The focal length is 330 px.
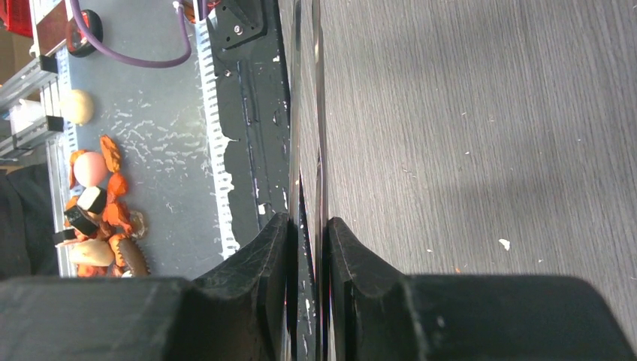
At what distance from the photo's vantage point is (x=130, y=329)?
0.030 meters

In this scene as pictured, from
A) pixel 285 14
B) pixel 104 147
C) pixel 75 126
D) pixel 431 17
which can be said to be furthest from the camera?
pixel 75 126

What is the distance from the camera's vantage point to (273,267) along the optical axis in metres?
0.086

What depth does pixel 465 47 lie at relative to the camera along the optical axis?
0.282 m

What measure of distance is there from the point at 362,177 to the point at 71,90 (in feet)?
1.792

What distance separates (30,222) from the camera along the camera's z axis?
0.796m

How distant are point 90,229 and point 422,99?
53.3cm

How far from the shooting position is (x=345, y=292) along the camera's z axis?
0.209 feet

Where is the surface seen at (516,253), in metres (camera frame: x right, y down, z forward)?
(0.168, 0.058, 0.269)

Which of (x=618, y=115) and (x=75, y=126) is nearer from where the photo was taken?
(x=618, y=115)

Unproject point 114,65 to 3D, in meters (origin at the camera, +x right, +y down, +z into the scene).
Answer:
(-0.331, -0.196, 0.532)

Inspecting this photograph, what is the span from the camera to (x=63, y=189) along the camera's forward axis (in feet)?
2.065

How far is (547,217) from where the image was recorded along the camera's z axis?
257 millimetres

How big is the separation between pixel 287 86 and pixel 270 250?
305 mm

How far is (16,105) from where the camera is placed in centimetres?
70.3

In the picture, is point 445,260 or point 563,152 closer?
point 563,152

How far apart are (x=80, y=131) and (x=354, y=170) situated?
20.99 inches

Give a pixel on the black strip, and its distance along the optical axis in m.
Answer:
[248, 113], 0.400 m
